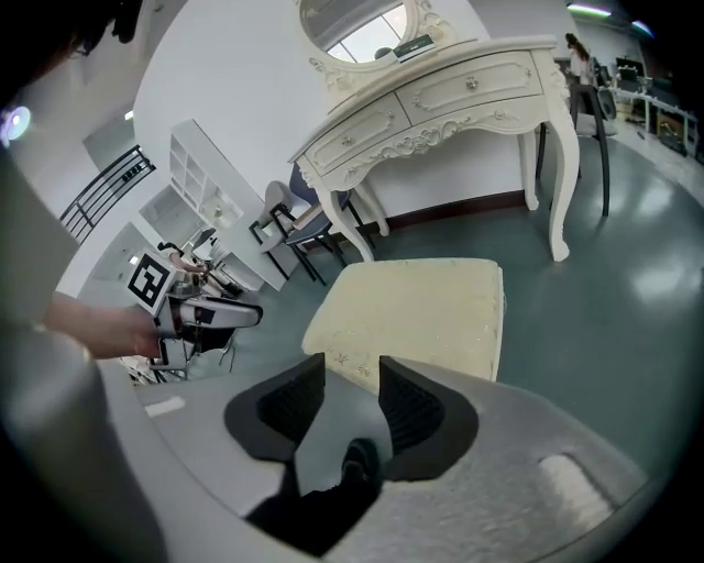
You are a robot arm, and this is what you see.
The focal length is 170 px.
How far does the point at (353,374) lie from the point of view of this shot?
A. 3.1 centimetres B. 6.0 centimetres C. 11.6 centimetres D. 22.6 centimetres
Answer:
D. 22.6 centimetres
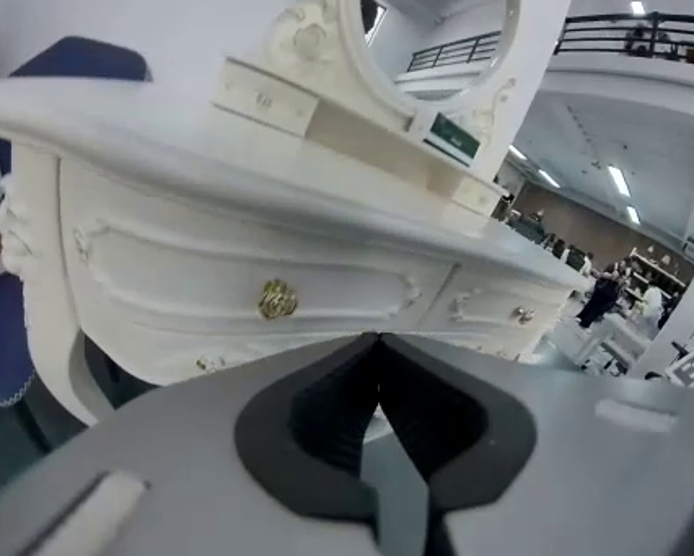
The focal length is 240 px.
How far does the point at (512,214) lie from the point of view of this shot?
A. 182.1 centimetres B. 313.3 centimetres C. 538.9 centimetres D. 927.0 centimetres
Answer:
C. 538.9 centimetres
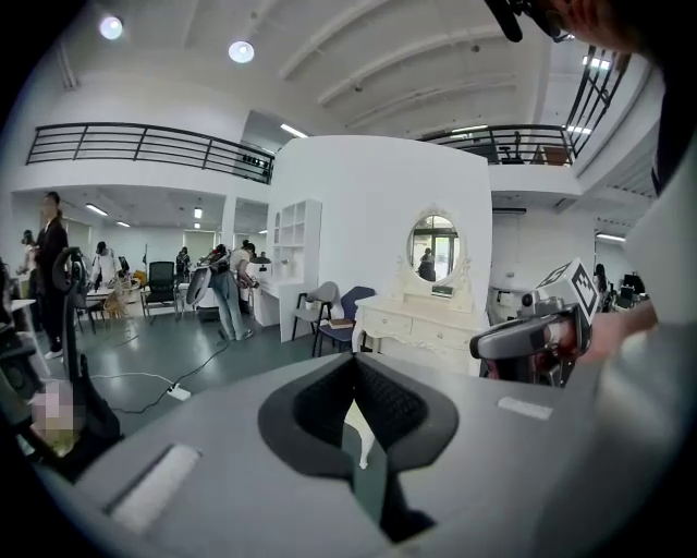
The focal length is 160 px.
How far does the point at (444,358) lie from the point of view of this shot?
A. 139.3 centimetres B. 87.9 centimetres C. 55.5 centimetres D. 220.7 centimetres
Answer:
B. 87.9 centimetres
